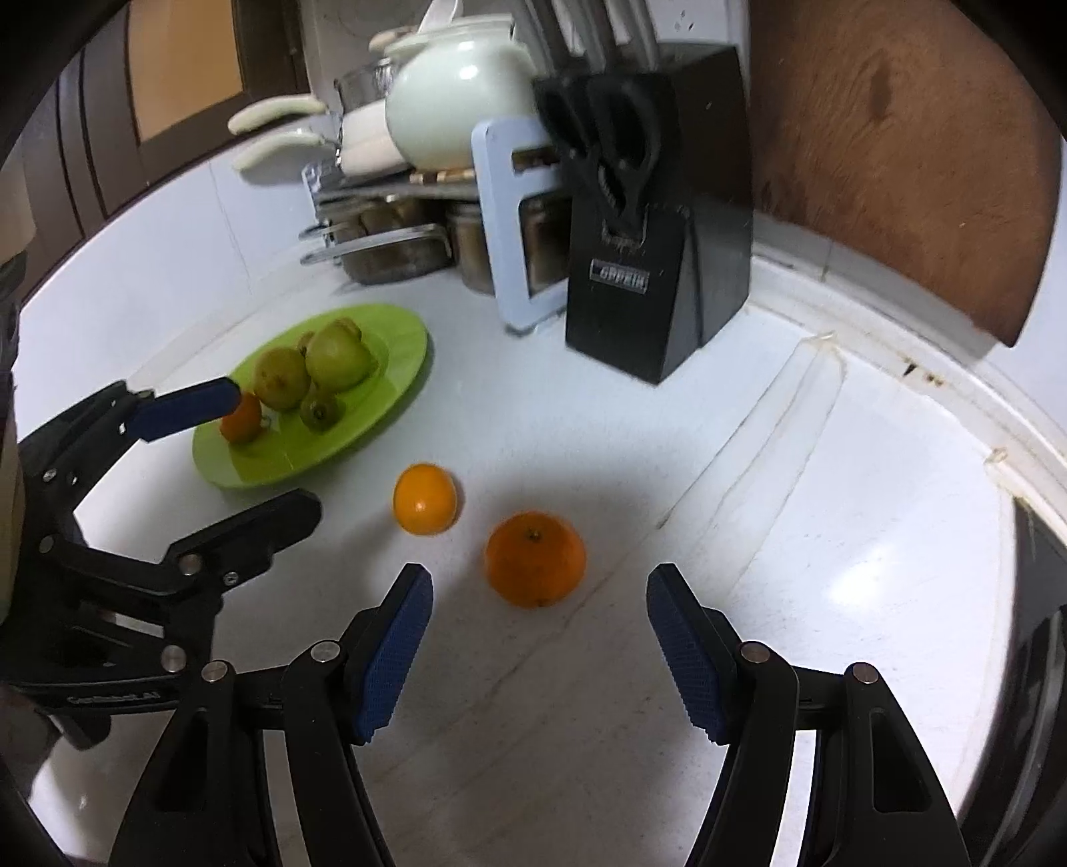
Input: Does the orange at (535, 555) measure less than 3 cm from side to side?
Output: no
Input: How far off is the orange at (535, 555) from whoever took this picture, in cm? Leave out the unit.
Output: 15.7
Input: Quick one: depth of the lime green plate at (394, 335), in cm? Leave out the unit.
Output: 31.5
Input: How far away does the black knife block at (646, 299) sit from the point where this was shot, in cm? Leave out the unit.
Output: 22.8
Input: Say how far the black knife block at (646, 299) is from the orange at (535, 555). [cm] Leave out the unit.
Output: 16.4
